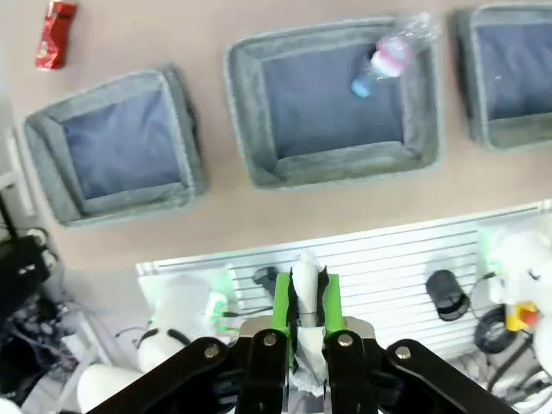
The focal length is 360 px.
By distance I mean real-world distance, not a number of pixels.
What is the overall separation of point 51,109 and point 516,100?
0.79 metres

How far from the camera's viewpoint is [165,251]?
66.8 centimetres

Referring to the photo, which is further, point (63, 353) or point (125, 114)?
point (63, 353)

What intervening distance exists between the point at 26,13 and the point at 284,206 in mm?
632

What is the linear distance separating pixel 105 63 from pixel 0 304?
1.41 metres

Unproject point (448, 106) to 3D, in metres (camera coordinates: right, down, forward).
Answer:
(0.276, -0.162, 0.523)

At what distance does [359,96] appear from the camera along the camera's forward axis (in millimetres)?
529

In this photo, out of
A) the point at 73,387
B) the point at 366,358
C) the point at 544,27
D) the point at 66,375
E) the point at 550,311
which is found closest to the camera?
the point at 366,358

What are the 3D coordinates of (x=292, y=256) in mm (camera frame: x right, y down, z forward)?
(37, 110, 806)

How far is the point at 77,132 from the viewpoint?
0.58 meters

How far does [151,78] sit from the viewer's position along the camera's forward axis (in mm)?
522

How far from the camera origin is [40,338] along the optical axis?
1978 mm

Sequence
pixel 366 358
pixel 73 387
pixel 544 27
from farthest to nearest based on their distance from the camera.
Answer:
pixel 73 387, pixel 544 27, pixel 366 358

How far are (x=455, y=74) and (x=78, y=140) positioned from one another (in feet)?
2.15

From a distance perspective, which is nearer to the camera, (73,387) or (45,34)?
(45,34)

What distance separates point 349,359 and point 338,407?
1.8cm

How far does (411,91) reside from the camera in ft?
1.68

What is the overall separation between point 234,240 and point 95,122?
32.9 cm

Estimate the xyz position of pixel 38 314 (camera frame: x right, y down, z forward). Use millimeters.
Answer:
(-1560, 698, 1951)

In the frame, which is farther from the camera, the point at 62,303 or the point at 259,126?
the point at 62,303

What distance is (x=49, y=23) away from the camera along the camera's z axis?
0.47m

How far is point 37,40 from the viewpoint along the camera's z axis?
1.741 ft

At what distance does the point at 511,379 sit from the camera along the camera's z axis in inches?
32.19
